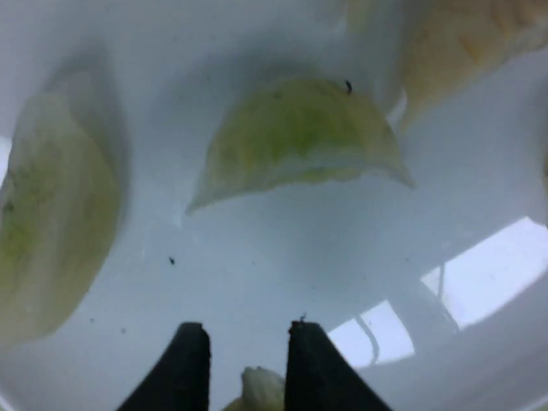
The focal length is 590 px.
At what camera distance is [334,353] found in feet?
0.332

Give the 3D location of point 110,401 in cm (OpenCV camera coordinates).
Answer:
(-4.8, 5.7, 16.7)

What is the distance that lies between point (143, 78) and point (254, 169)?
0.038 m

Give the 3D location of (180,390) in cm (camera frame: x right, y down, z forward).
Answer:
(-1.4, 2.8, 8.6)

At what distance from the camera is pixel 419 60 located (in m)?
0.146

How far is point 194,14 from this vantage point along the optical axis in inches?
5.64

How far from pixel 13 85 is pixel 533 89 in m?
0.134

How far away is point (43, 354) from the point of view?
0.158 m

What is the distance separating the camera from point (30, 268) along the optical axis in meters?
0.135

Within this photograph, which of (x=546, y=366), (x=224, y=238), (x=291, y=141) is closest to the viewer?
(x=291, y=141)

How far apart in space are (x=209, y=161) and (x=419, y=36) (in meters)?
0.059

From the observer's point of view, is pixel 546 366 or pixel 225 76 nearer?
pixel 225 76

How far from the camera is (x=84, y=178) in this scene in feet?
0.456

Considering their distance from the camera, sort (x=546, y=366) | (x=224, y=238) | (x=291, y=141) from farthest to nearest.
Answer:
(x=546, y=366), (x=224, y=238), (x=291, y=141)

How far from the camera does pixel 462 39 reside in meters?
0.139

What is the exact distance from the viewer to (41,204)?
13.3 cm

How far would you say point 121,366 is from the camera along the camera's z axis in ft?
0.546

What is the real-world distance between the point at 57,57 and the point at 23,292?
57 millimetres

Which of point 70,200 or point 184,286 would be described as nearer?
point 70,200

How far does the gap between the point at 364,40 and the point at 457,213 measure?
0.056m

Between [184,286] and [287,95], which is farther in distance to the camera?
[184,286]

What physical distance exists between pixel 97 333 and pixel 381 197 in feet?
0.290

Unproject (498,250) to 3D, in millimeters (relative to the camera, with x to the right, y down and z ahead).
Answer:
(65, 13, 175)
